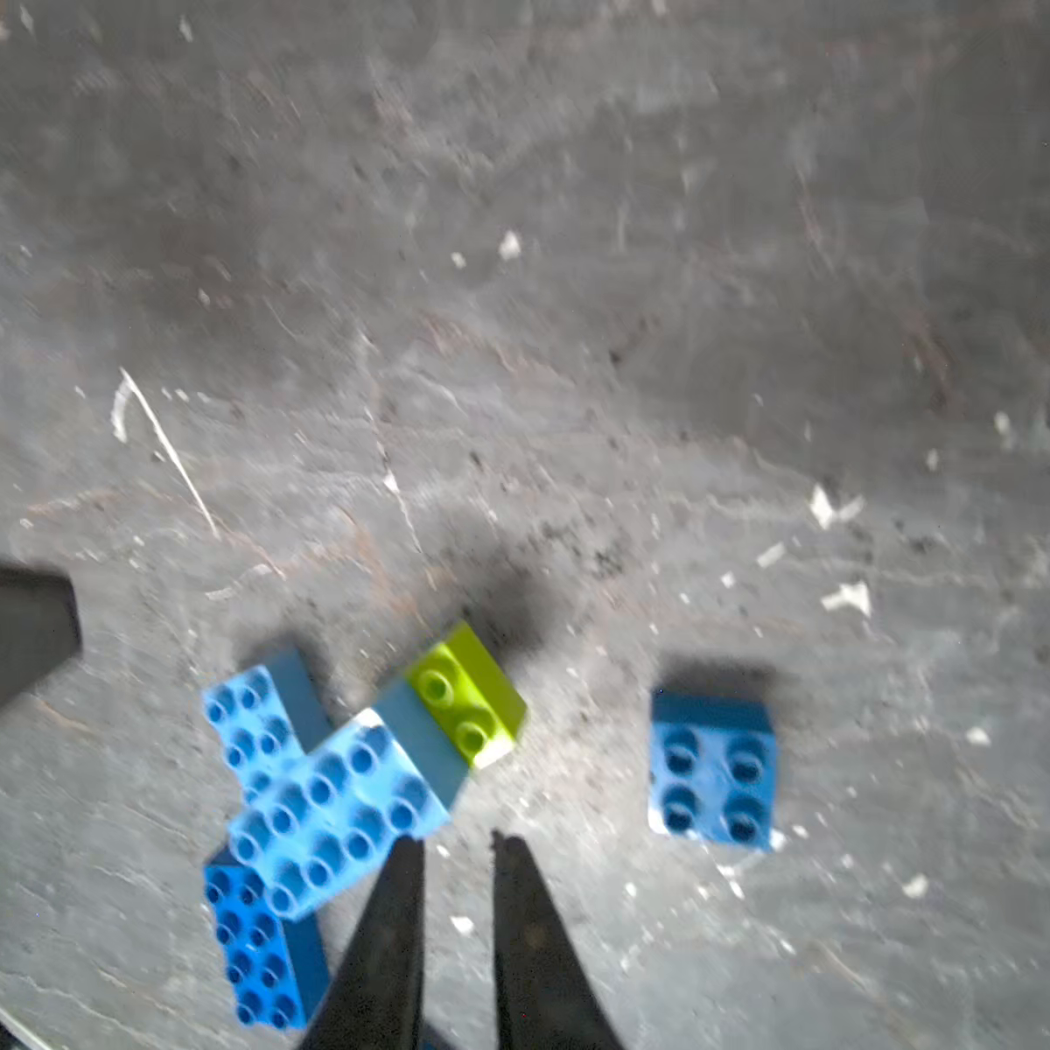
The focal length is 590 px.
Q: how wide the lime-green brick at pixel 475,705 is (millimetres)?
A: 23 mm
